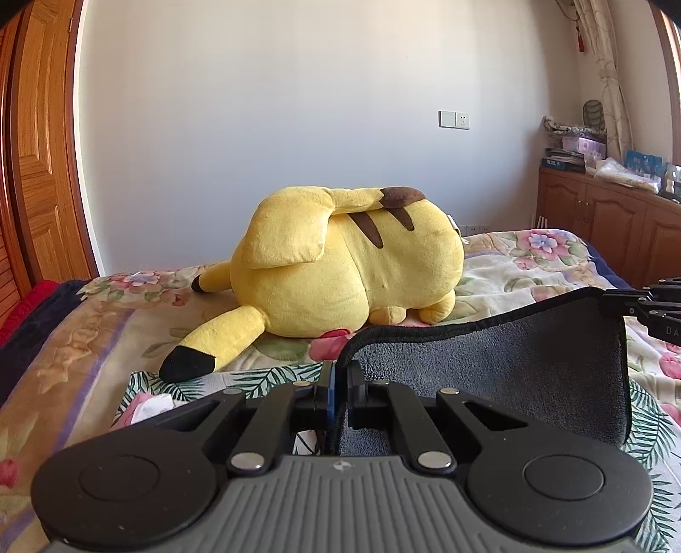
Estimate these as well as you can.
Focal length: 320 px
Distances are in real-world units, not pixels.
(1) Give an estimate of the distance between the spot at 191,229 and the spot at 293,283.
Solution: 47.4 in
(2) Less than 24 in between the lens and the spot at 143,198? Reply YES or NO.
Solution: NO
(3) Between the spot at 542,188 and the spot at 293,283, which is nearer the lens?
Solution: The spot at 293,283
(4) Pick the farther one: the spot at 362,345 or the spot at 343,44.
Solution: The spot at 343,44
